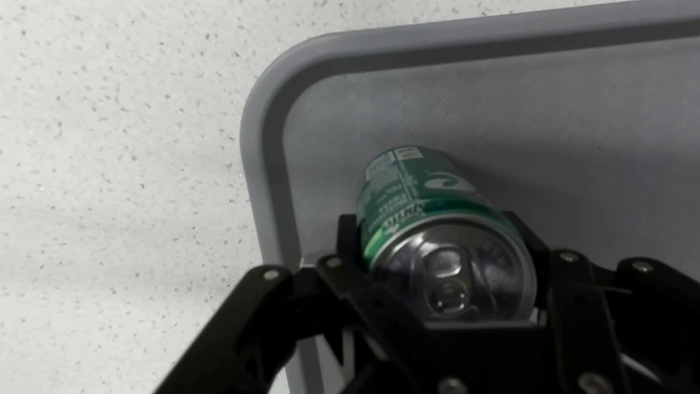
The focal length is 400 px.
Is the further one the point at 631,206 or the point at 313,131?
the point at 631,206

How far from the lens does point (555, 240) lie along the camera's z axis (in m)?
0.249

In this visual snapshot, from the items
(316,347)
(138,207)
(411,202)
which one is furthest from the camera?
(316,347)

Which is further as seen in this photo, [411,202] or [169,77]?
[169,77]

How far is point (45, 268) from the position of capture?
24.9 cm

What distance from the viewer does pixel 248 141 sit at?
0.681 ft

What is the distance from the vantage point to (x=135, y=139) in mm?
223

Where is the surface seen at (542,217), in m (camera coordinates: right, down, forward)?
(0.115, 0.015, 0.243)

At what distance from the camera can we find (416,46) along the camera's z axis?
0.634 ft

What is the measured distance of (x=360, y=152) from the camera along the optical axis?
8.91 inches

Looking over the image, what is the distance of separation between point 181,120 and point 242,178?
0.045 meters

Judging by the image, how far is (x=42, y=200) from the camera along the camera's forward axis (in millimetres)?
234

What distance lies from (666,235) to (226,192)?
272mm

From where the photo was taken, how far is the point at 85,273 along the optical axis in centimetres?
25.1

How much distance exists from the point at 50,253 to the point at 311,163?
172 mm

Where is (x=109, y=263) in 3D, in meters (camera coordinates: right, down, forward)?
(-0.152, 0.044, 0.249)

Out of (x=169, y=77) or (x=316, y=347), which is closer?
(x=169, y=77)

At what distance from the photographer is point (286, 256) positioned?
238 millimetres

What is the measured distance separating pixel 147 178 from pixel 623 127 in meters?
0.273

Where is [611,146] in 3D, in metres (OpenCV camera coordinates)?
(0.148, -0.026, 0.229)

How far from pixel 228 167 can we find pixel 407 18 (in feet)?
0.417

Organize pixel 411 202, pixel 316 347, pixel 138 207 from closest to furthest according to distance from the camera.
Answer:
pixel 411 202 < pixel 138 207 < pixel 316 347

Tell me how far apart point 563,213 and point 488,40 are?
0.385 feet
